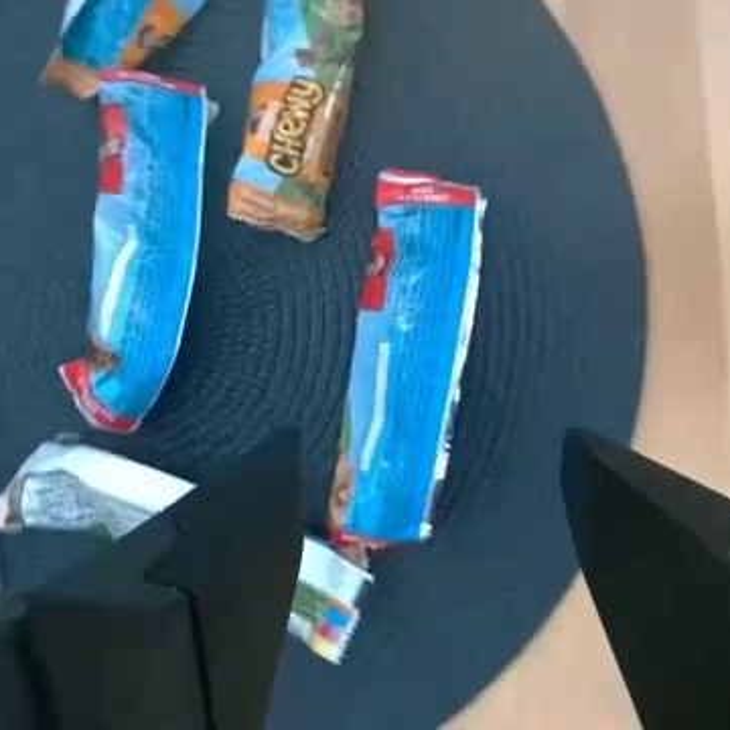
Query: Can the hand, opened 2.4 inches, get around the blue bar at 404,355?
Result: yes
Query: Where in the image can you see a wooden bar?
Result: I don't see the wooden bar anywhere in the frame.
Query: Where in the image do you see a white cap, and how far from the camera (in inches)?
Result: No white cap in view, so I can't say.
